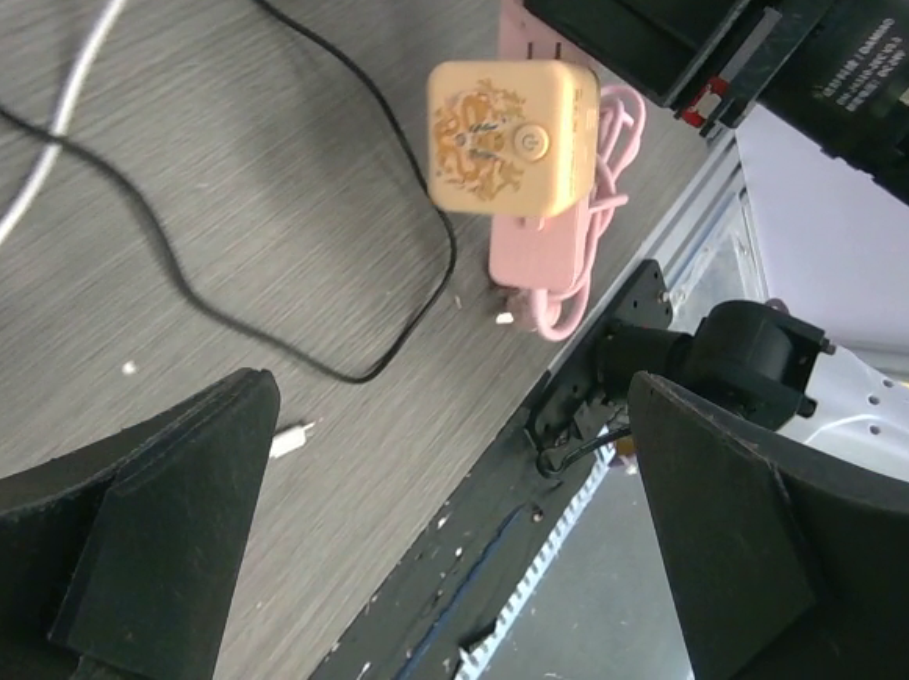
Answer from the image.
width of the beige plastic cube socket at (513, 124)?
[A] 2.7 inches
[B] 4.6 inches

A

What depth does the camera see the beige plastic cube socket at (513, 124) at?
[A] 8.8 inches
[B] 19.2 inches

A

